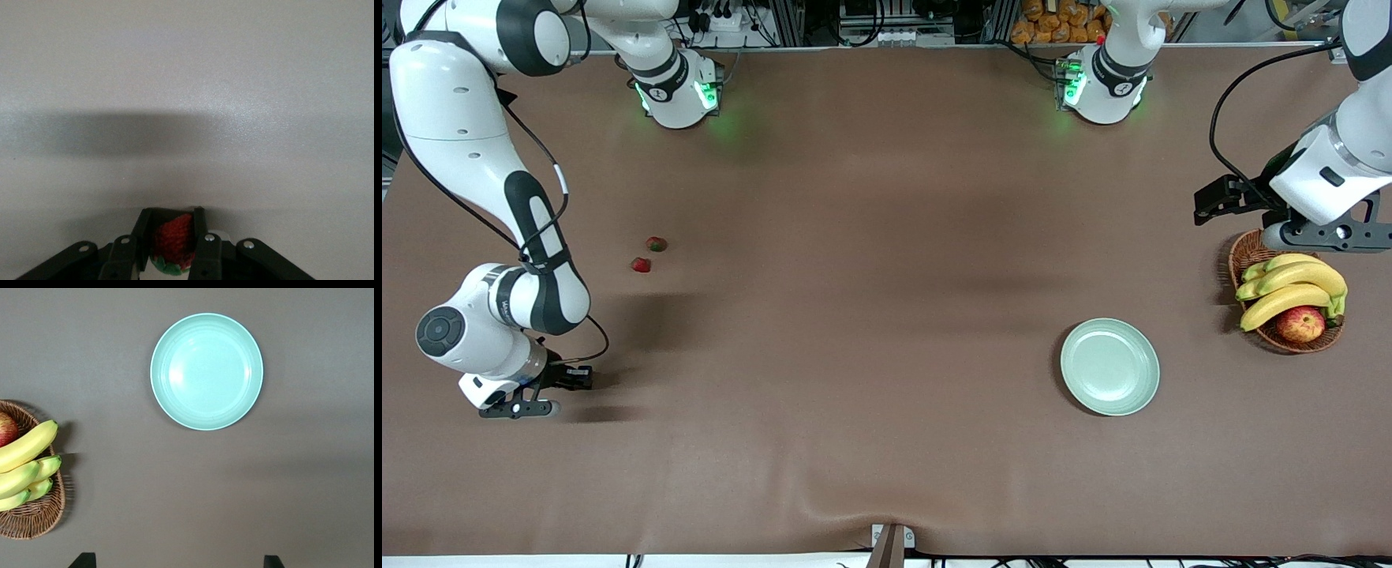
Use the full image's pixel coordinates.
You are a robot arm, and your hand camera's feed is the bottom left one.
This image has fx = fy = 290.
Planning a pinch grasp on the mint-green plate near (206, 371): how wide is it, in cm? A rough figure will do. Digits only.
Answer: 20
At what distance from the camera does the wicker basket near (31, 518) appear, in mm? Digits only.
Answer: 580
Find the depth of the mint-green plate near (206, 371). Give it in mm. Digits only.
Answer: 516
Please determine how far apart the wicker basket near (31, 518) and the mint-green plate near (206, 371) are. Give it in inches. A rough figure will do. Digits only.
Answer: 18
